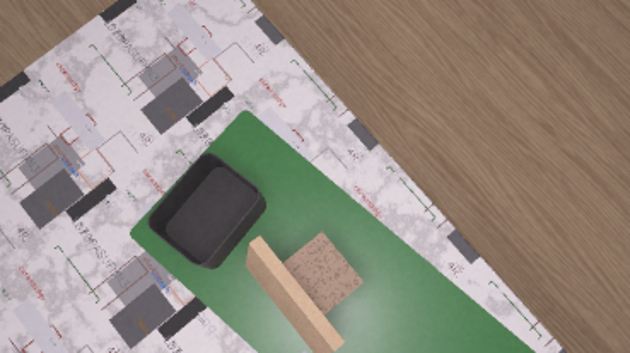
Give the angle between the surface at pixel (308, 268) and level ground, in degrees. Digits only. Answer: 0
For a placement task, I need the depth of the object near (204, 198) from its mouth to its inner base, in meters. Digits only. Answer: 0.074
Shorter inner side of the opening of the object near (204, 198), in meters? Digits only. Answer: 0.098
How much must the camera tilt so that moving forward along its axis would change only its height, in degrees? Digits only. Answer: 13
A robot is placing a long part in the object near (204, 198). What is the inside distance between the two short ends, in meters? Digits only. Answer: 0.128
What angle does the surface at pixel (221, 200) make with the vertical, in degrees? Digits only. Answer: 90
